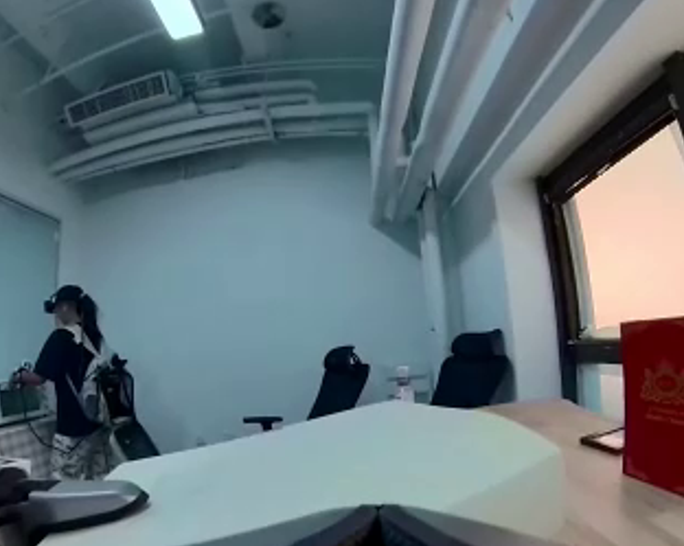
Q: Distance of the spot at pixel (x=511, y=371) relative to the spot at pixel (x=211, y=288), in metres?
A: 2.29 m.
Q: What depth would a depth sensor at the camera report for the spot at pixel (x=323, y=336), in metres?
A: 2.54 m.
Q: Find the depth of the spot at pixel (x=268, y=169). (in metres)
A: 2.89 m.
Q: Who's closer to the camera, the spot at pixel (x=511, y=371) or the spot at pixel (x=196, y=281)?
A: The spot at pixel (x=511, y=371).
Q: How long would a straight line from the spot at pixel (x=268, y=169) to the spot at pixel (x=132, y=84) be, in metres?
A: 1.24 m.
Q: depth from camera for the spot at pixel (x=211, y=288)
(in metres)
A: 2.67 m.
